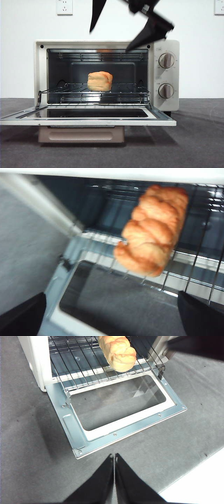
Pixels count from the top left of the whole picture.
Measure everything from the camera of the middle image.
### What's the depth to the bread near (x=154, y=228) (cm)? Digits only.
19.8

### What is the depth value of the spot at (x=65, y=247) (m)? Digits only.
0.402

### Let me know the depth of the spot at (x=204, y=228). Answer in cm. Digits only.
28.2

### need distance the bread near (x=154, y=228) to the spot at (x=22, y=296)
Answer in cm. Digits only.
31.1

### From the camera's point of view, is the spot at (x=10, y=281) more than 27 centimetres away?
Yes

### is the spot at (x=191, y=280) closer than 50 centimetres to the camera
Yes

